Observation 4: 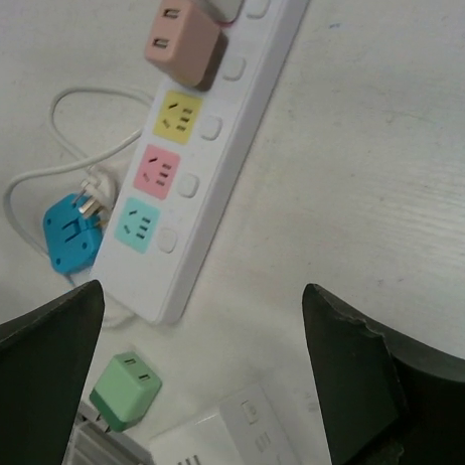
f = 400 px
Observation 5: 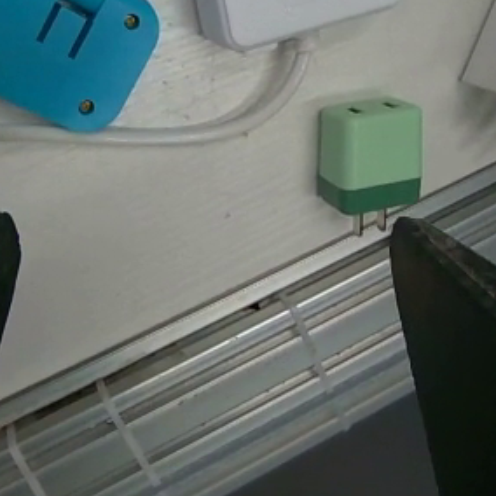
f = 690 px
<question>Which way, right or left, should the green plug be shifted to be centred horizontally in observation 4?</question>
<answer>right</answer>
